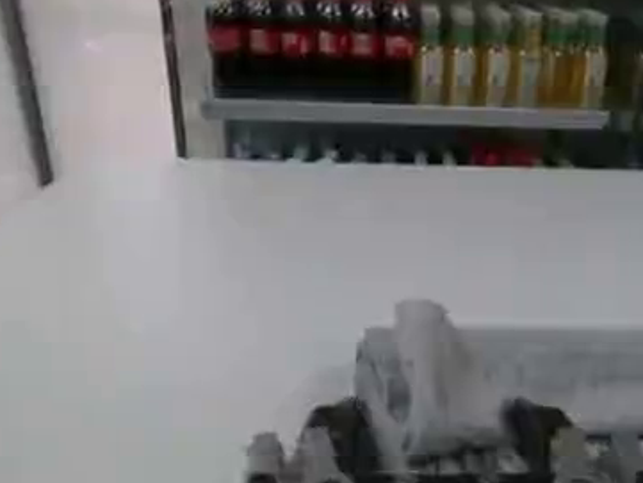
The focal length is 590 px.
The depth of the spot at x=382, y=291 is 33.5 cm.
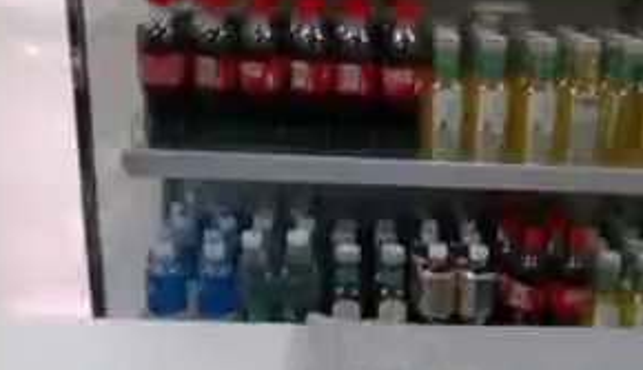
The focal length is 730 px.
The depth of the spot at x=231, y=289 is 119.4 cm.
